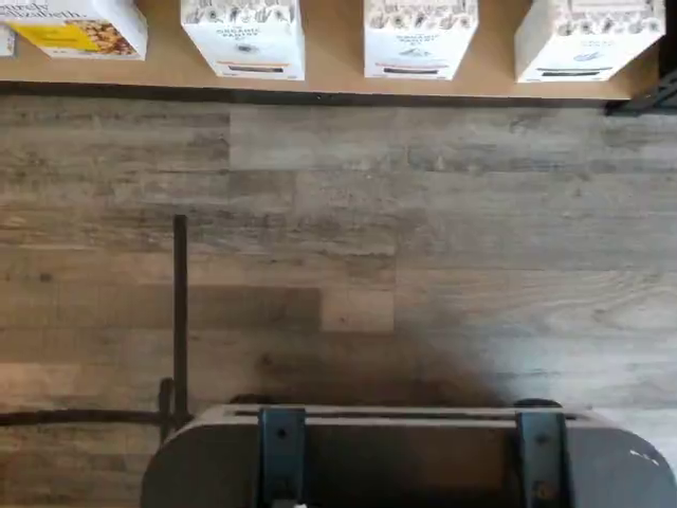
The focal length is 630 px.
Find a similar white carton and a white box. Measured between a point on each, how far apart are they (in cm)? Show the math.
Similar white carton: pixel (417, 39), depth ≈ 71.6 cm
White box: pixel (567, 39), depth ≈ 69.9 cm
Gap across the image ≈ 16.2 cm
Depth gap = 71.6 - 69.9 = 1.7 cm
Total distance = sqrt(gap across the image^2 + depth gap^2) = sqrt(16.2^2 + 1.7^2) = 16.3 cm
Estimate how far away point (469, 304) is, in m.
0.928
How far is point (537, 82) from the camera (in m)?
0.856
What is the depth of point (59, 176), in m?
0.947
